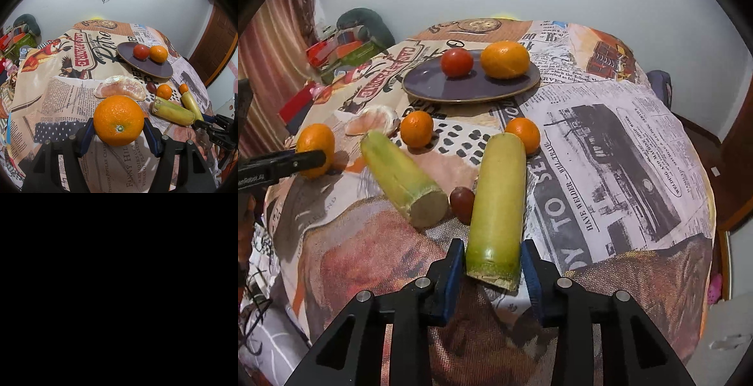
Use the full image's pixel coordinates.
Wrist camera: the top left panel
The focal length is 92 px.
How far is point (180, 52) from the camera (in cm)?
157.0
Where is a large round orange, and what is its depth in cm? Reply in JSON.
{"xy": [118, 120], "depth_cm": 8.9}
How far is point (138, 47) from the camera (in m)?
0.236
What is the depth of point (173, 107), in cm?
15.1
